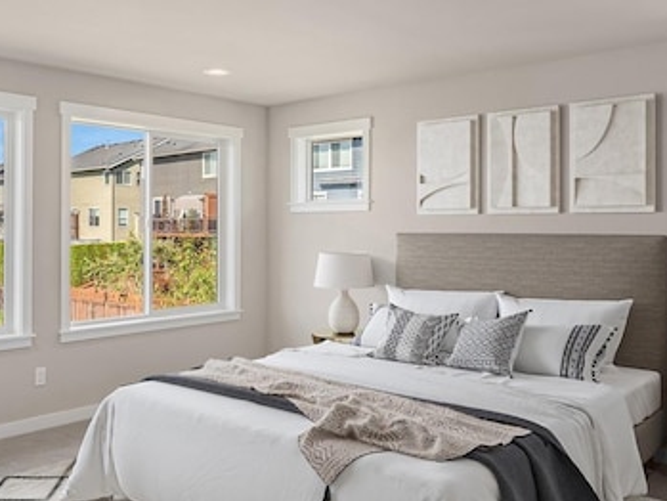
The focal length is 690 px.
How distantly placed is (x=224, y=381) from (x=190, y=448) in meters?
0.46

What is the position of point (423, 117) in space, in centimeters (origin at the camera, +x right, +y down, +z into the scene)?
(65, -97, 505)

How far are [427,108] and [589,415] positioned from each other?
8.75 ft

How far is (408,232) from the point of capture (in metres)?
5.17

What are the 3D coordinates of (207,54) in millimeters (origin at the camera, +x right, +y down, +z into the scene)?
(-786, -1220, 4265)

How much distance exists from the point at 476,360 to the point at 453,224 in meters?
1.40

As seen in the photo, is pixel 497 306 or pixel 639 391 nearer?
pixel 639 391

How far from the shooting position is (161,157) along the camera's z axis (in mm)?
5455

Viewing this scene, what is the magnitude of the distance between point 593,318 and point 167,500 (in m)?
2.48

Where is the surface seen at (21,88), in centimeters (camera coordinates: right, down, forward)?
(-202, -105, 442)

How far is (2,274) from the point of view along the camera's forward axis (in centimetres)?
450

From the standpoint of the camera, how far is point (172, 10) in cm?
342

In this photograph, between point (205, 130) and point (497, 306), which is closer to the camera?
point (497, 306)

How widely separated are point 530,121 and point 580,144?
0.36 metres

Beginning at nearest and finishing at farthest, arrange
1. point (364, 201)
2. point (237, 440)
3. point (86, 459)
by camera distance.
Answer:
point (237, 440), point (86, 459), point (364, 201)

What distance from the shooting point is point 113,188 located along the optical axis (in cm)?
515

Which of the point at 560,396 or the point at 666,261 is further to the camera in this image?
the point at 666,261

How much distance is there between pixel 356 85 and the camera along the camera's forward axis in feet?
17.0

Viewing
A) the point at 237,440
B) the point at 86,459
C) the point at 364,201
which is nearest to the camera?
the point at 237,440

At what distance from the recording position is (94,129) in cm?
500

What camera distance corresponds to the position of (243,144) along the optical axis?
5.89 m

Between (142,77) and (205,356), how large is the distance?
7.40ft

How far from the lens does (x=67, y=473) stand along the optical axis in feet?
12.4
